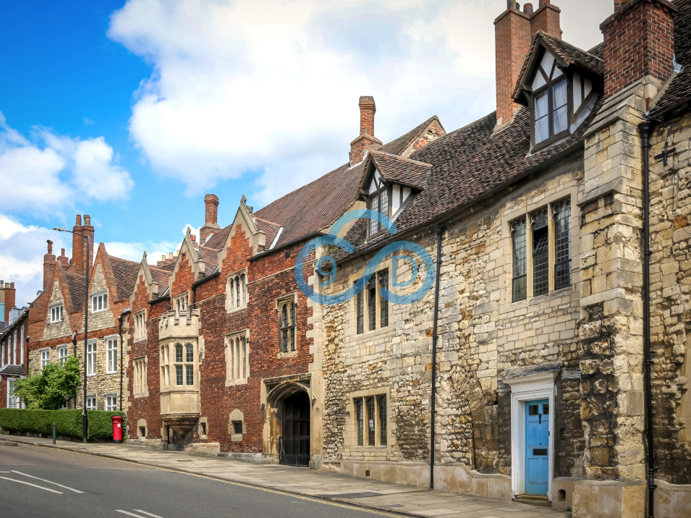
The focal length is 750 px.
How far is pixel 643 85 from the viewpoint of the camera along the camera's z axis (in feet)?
42.7

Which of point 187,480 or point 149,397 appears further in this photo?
point 149,397

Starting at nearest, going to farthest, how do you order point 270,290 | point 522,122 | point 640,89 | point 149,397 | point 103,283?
1. point 640,89
2. point 522,122
3. point 270,290
4. point 149,397
5. point 103,283

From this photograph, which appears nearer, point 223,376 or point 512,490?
point 512,490

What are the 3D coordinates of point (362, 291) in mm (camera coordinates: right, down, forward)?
(498, 921, 21434)

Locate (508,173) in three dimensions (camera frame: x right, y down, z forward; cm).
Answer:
(356, -188, 1633)

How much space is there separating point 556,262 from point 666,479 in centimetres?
454

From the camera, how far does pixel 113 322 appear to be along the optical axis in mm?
38751

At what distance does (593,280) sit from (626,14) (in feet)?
16.4

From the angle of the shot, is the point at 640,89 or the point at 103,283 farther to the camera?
the point at 103,283

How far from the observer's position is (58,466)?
69.5ft

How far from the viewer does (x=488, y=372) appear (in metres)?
16.0

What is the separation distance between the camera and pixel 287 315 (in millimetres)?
24966

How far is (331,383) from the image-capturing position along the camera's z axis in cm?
2262

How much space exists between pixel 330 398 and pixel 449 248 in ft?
23.3

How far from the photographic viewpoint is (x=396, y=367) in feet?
63.6

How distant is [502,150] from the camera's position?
1808 cm

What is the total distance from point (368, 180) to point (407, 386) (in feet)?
21.7

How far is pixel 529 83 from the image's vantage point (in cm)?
1626

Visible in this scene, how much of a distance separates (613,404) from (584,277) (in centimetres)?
230

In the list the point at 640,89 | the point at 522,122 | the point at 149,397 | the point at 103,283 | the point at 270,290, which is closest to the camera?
the point at 640,89

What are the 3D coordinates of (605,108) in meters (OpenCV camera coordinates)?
(4.70, -2.72, 13.45)

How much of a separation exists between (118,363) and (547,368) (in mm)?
28447
